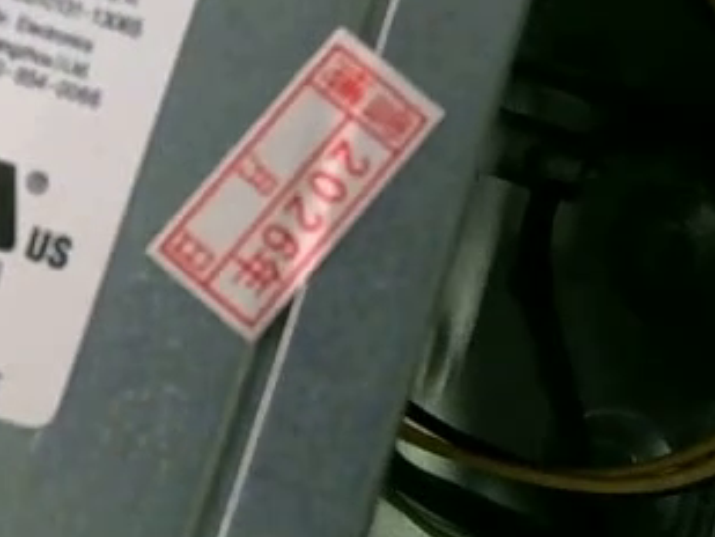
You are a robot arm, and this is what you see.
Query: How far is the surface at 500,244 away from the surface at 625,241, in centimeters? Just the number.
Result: 2.9
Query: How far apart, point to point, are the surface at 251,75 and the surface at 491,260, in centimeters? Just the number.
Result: 16.5
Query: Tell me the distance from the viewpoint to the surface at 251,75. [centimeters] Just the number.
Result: 4.6
